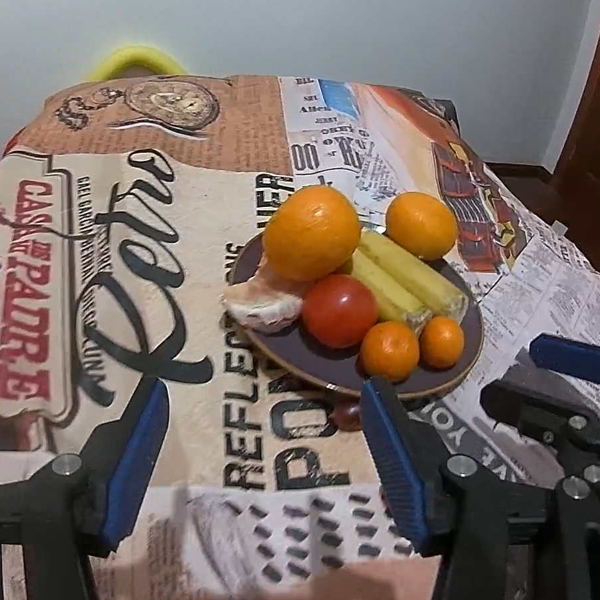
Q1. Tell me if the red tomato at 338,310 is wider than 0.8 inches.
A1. Yes.

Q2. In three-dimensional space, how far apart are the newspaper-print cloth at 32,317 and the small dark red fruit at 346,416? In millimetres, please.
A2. ~217 millimetres.

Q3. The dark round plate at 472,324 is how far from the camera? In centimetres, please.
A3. ~28.4 centimetres.

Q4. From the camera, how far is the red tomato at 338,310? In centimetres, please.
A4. ~24.6 centimetres.

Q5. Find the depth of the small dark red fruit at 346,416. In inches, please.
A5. ~9.0 inches.

